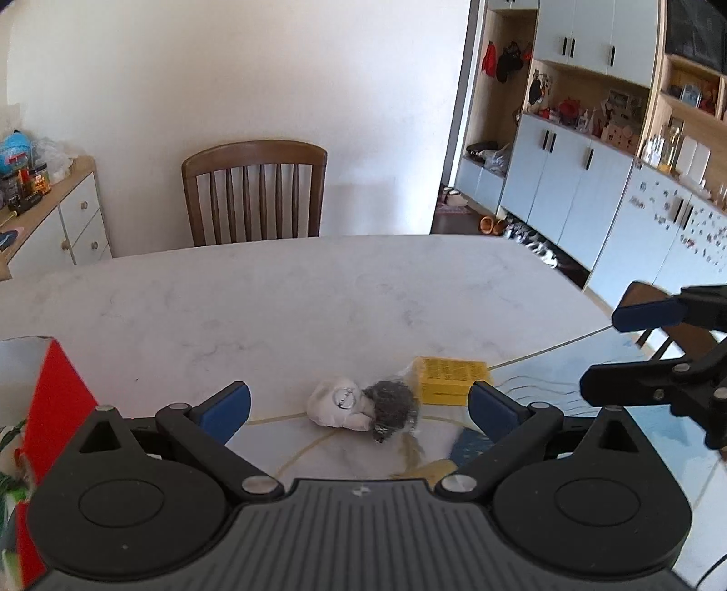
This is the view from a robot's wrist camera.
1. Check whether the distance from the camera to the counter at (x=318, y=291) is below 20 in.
yep
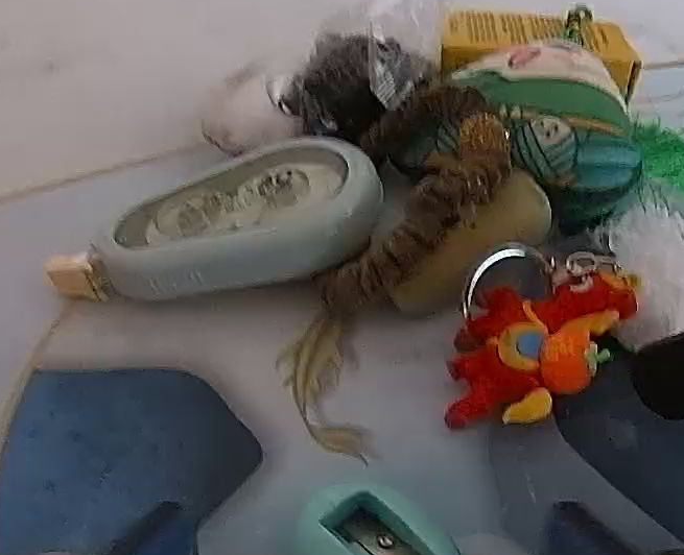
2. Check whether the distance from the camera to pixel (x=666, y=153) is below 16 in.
yep
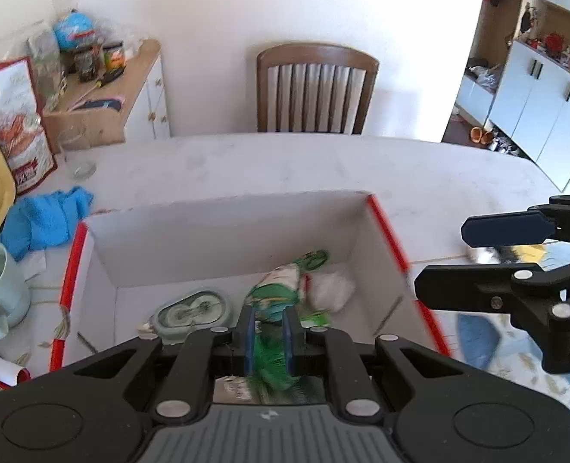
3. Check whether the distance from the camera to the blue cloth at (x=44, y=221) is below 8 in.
nope
